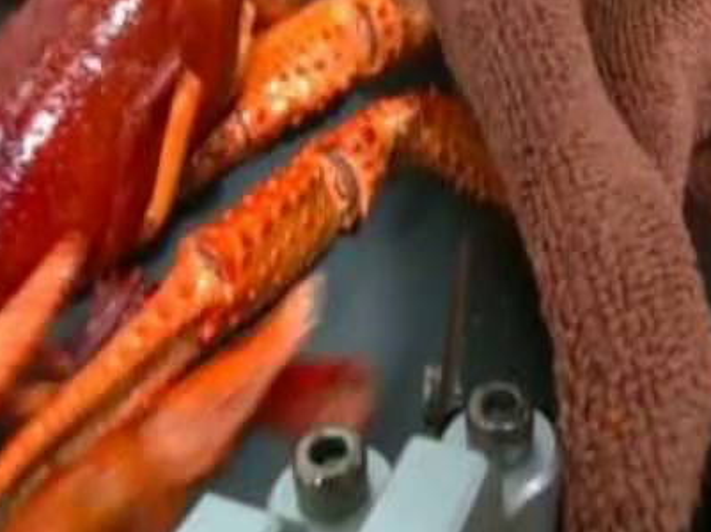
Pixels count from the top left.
> Need the farther of point (562, 80) and point (697, 428) from the camera.
Point (562, 80).
> Is point (701, 109) less than 0.3 m away from where the picture was taken? Answer yes or no.
Yes.
> Could you figure out which of point (335, 226) and point (589, 387) is farther away?
Point (335, 226).
> point (603, 311) vs point (126, 369), which is further away
Point (126, 369).
